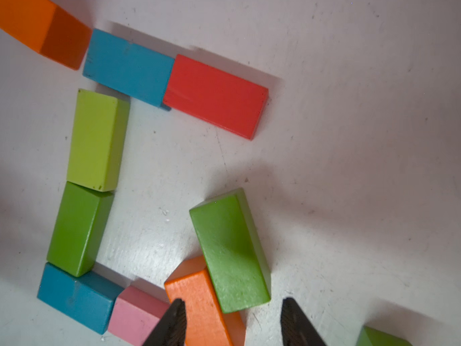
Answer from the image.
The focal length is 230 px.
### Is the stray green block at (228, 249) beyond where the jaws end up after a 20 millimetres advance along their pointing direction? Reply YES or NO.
YES

